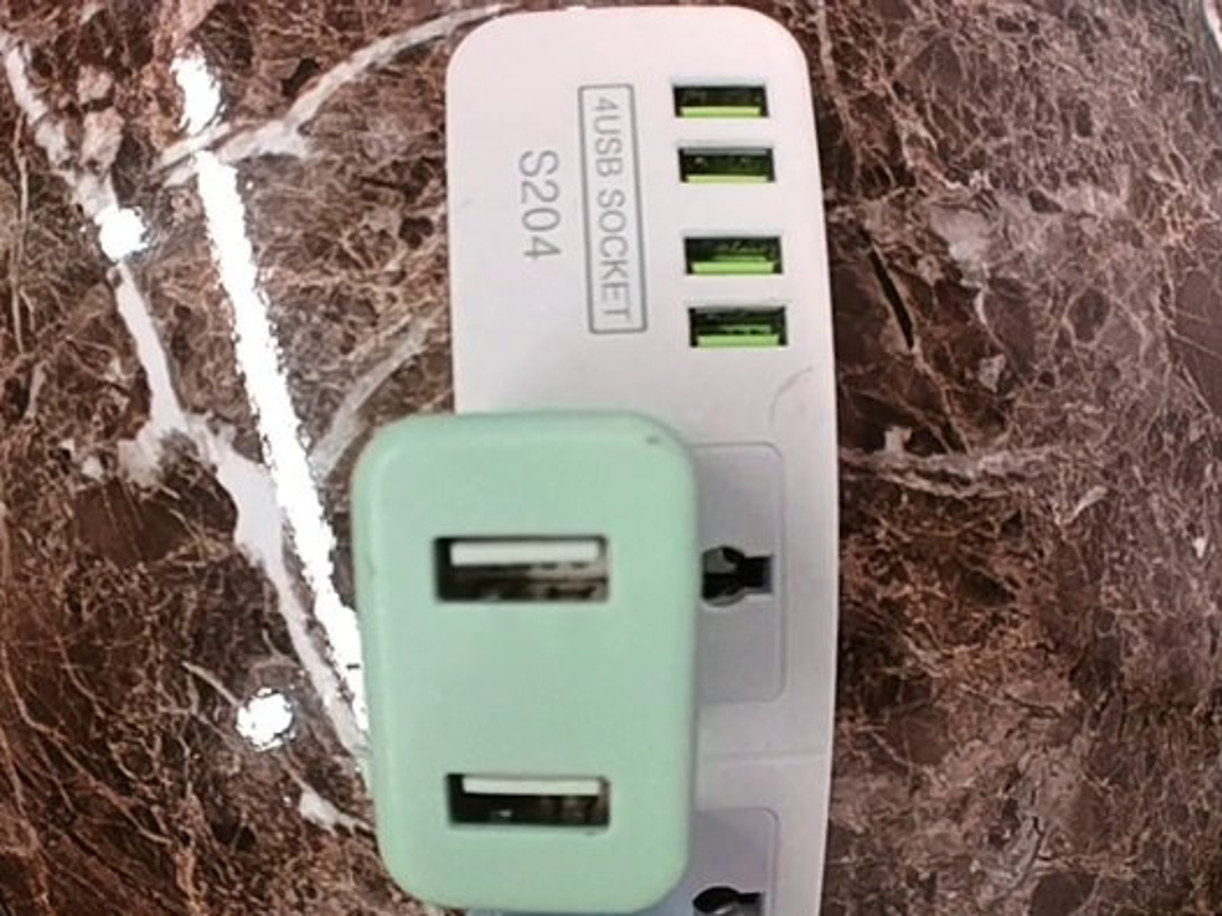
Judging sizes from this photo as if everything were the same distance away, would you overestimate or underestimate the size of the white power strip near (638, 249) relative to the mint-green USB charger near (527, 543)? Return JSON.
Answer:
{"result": "underestimate"}
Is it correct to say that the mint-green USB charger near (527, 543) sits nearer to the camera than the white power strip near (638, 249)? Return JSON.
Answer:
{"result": "yes"}
